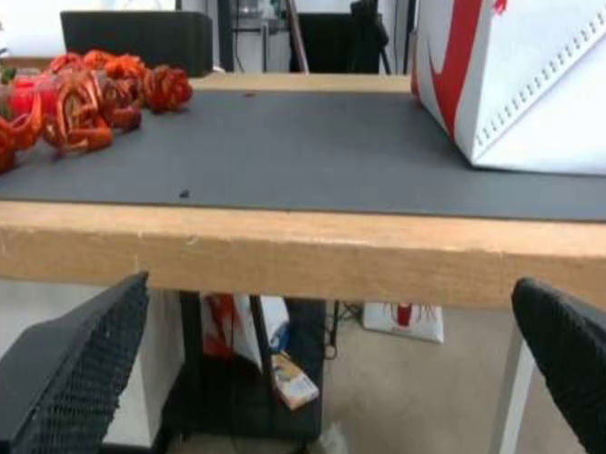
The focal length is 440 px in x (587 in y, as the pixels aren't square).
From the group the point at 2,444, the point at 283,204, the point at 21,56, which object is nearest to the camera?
the point at 2,444

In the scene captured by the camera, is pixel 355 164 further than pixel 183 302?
No

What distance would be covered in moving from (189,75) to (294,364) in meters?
0.757

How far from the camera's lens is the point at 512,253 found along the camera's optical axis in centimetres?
18.2

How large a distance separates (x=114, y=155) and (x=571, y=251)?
277 millimetres

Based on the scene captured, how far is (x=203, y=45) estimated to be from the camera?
76.6cm

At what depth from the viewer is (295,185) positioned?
9.87 inches

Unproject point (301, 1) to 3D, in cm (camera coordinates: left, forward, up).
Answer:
(1.3, 262.9, 98.7)

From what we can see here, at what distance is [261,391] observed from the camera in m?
1.228

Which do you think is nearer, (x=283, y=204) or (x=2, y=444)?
(x=2, y=444)

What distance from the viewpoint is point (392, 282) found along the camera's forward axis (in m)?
0.192

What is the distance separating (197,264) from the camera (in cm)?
19.7

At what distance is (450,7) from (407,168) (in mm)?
114

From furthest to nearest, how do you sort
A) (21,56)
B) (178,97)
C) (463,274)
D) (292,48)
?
(292,48), (21,56), (178,97), (463,274)

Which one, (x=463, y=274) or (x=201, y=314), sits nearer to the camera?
(x=463, y=274)

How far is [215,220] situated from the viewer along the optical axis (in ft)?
0.687

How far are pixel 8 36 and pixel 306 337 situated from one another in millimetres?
979

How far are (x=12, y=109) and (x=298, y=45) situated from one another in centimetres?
226.4

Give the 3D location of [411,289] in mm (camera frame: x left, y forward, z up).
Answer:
(-47, 193, -21)

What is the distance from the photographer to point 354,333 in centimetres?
157.6

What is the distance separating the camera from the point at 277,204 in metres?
0.225

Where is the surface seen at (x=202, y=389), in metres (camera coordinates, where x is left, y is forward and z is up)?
(0.291, 1.232, -0.352)

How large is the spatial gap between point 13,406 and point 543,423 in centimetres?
141.7
